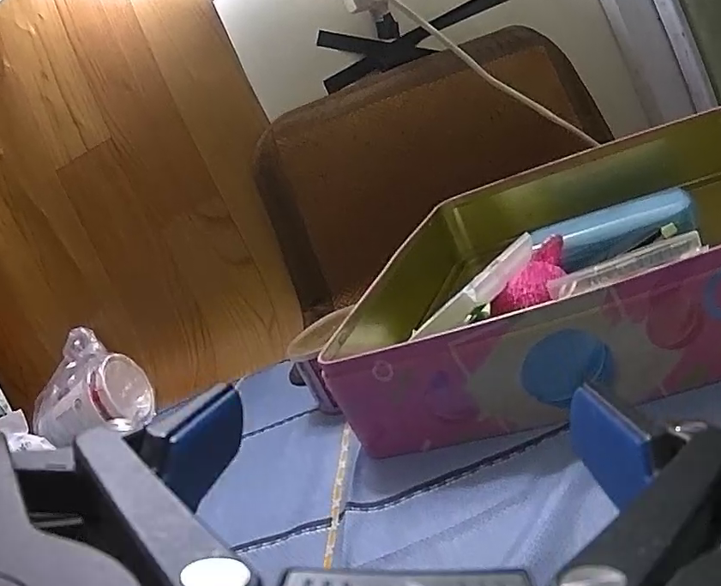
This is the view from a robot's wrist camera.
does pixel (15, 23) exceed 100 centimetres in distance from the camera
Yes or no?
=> no
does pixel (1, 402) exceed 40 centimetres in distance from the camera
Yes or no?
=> yes
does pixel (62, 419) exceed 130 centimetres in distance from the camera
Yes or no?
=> no
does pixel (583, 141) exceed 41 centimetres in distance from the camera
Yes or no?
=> yes
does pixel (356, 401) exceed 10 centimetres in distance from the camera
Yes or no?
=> yes
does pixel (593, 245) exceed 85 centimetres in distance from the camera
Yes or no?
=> no
